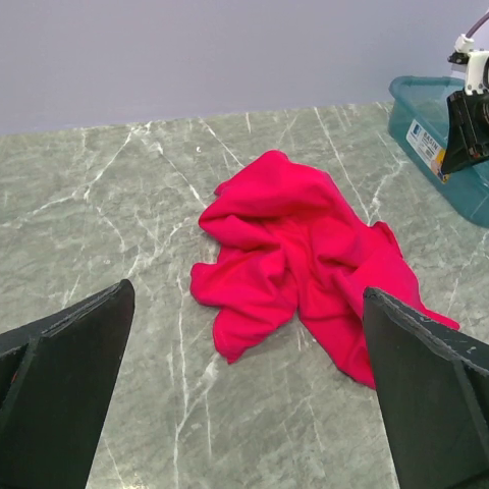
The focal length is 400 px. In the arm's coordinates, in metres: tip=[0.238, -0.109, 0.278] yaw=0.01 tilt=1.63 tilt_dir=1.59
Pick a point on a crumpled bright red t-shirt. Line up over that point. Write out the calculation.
Crumpled bright red t-shirt: pixel (305, 255)
Spot straight below the gripper: (198, 473)
Gap right in the picture ≈ 0.092 m
Gap up in the picture ≈ 0.222 m
Picture right, in the arm's axes = (cos(yaw), sin(yaw)) = (cos(0.01), sin(0.01)) = (1.000, 0.010)
Picture up, in the arm's axes = (-sin(yaw), cos(yaw)) = (-0.010, 1.000)
Move = gap right × picture right + gap up × picture up = 0.092 × (1.000, 0.010) + 0.222 × (-0.010, 1.000) = (0.090, 0.223) m
New position = tip + move = (0.238, -0.109) + (0.090, 0.223) = (0.328, 0.114) m
Distance to move = √(0.090² + 0.223²) = 0.240 m
Lined up to begin with (within 0.02 m)? 0.240 ≥ 0.02, so no
